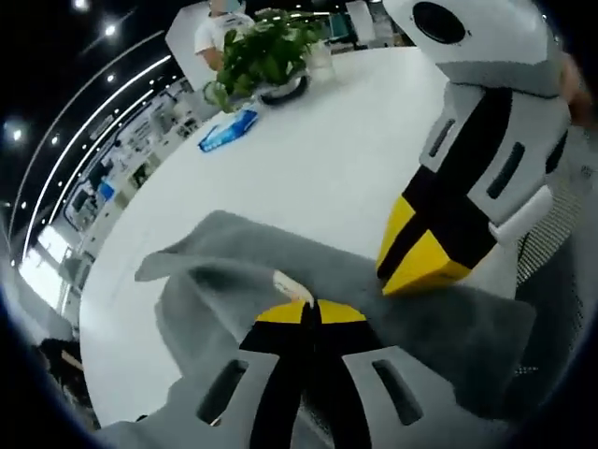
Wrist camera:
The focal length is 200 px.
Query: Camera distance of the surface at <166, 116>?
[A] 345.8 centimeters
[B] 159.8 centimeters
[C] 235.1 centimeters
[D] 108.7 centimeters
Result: C
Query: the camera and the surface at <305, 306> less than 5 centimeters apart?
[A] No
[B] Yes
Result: A
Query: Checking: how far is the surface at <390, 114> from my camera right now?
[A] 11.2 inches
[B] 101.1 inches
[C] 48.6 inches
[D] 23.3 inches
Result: A
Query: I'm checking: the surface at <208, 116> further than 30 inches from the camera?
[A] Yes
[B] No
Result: A
